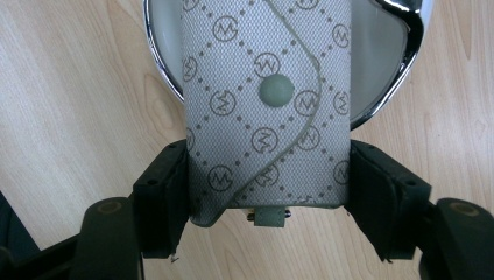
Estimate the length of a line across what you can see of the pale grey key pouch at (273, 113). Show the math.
Physical span ≈ 5.2 cm
Edge pixels: (186, 113), (348, 113)
Span in the image = 348 − 186 = 162 px
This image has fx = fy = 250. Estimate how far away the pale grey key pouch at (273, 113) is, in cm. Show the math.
Depth = focal length × physical span ÷ span in the image = 250 × 5.2 ÷ 162 = 8.0 cm
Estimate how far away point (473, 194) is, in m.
0.273
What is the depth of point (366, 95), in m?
0.118
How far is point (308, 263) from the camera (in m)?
0.250
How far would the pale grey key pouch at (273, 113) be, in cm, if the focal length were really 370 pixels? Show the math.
Depth = focal length × physical span ÷ span in the image = 370 × 5.2 ÷ 162 = 11.9 cm
